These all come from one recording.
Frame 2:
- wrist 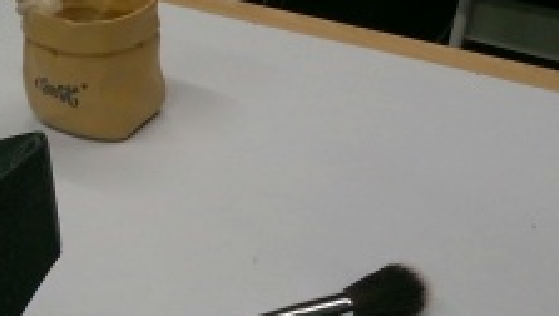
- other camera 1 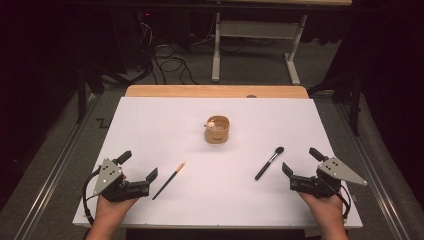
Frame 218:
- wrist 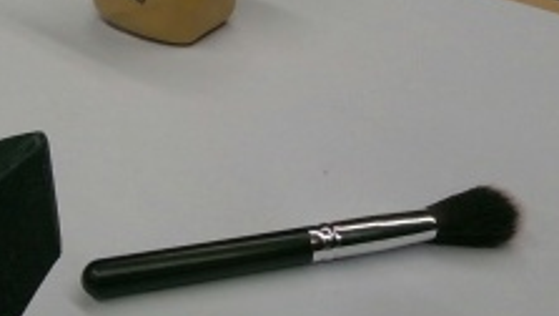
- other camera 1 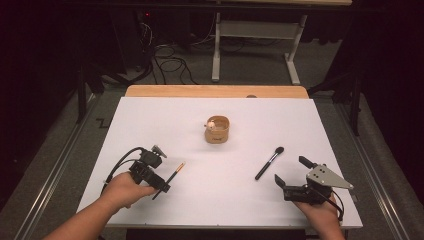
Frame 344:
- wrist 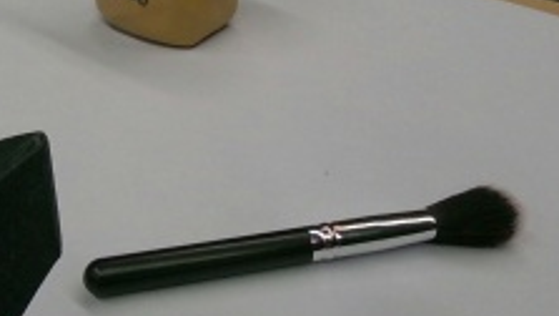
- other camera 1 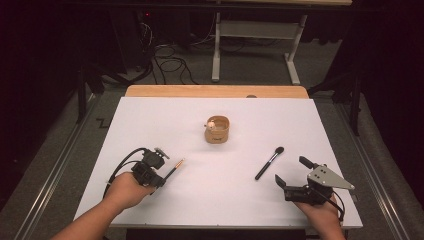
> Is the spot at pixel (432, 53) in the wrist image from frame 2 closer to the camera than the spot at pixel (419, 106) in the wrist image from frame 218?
No.
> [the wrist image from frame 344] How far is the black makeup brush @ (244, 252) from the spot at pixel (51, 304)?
~6.3 cm.
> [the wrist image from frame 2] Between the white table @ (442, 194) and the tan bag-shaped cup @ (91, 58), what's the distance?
~20.4 cm.
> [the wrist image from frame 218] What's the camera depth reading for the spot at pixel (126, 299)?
~17.5 cm.
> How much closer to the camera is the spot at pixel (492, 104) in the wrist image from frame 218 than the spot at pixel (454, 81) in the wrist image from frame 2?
12.7 cm.
